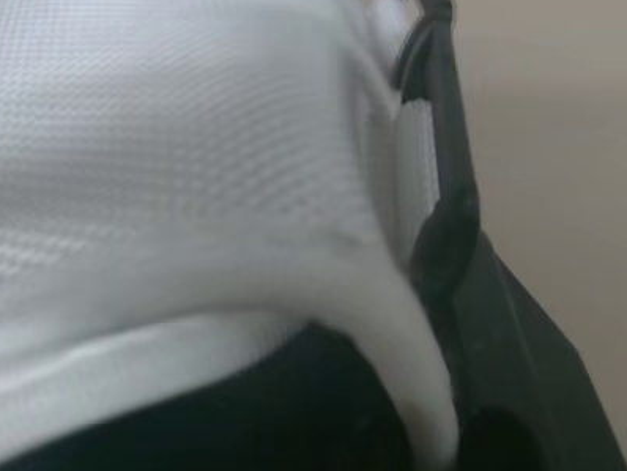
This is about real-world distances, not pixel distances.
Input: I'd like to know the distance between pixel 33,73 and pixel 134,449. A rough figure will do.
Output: 42 mm
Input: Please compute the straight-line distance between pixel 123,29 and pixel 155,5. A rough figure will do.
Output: 6 mm
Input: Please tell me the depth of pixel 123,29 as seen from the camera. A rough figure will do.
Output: 73 mm
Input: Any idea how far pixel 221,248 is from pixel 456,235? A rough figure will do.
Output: 25 mm
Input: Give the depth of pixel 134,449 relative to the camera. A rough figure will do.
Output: 60 mm
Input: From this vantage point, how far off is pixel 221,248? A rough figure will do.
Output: 65 mm
